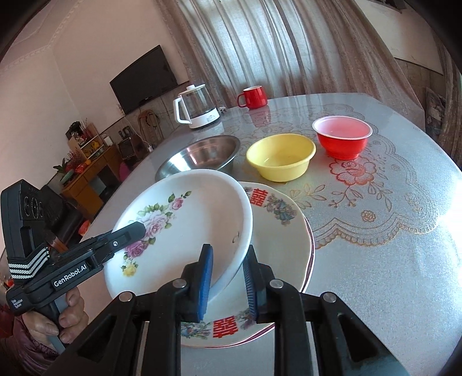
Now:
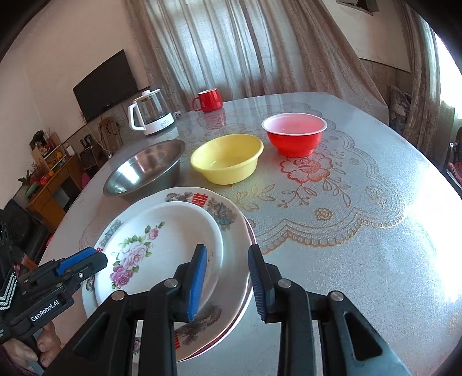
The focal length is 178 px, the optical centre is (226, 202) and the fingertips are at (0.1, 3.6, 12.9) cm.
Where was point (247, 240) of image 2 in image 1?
[306, 235]
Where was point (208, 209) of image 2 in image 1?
[268, 204]
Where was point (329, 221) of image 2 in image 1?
[373, 223]
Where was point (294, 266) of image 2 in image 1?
[341, 261]
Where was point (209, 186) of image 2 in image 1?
[263, 182]
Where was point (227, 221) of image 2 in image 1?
[287, 216]
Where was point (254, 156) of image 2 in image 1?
[308, 157]
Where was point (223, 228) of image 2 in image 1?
[283, 223]
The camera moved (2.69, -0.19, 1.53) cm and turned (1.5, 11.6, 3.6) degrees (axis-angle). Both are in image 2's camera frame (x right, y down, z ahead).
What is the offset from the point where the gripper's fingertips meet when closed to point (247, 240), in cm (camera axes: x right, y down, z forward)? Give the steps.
Same point in image 1: (306, 235)
Lens distortion: too large to triangulate
Estimated depth ≈ 14.3 cm
Right of the camera = (x - centre x) × depth / focal length = (247 - 226) × 14.3 / 178 = 1.7 cm
Down from the camera = (y - centre y) × depth / focal length = (240 - 202) × 14.3 / 178 = 3.1 cm
Offset = (right, down, depth) - fingertips = (1.7, 3.1, 14.3) - (0.1, 3.6, 12.9) = (1.6, -0.5, 1.4) cm
Between the fingers? maybe
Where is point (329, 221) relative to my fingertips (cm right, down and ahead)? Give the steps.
Same point in image 1: (373, 223)
Lens distortion: too large to triangulate
Estimated depth ≈ 17.9 cm
Right of the camera ≈ 11.7 cm
Down from the camera ≈ 2.3 cm
Offset = (right, down, depth) - fingertips = (11.7, 2.3, 17.9) - (0.1, 3.6, 12.9) = (11.6, -1.3, 5.0) cm
Between the fingers? no
